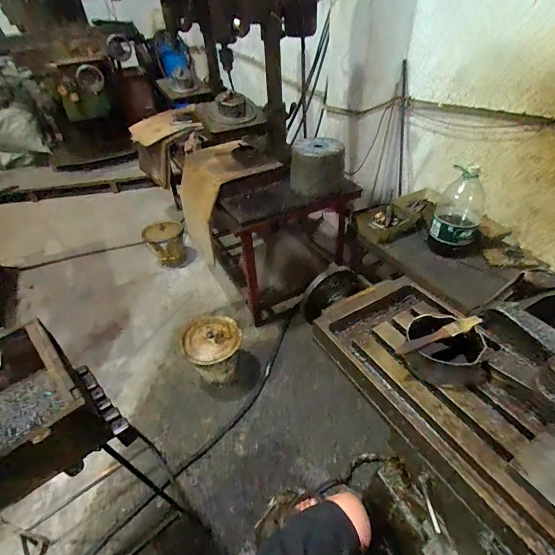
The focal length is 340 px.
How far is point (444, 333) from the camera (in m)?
0.52
